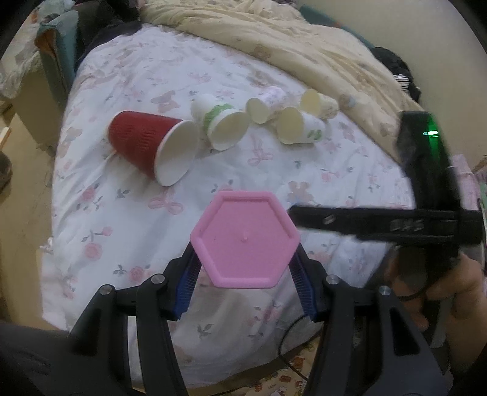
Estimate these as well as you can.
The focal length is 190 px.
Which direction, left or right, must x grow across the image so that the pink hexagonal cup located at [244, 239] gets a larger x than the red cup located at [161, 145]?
right
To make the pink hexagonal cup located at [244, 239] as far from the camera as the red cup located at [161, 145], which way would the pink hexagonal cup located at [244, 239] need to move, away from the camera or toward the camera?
away from the camera
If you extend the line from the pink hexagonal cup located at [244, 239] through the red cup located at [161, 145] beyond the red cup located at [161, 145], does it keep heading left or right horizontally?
left
